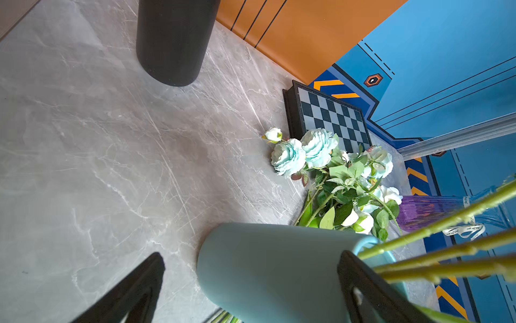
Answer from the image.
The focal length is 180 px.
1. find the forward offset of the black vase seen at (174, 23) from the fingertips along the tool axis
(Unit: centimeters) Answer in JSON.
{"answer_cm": 20.3}
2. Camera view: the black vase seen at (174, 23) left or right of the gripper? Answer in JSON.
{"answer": "left"}
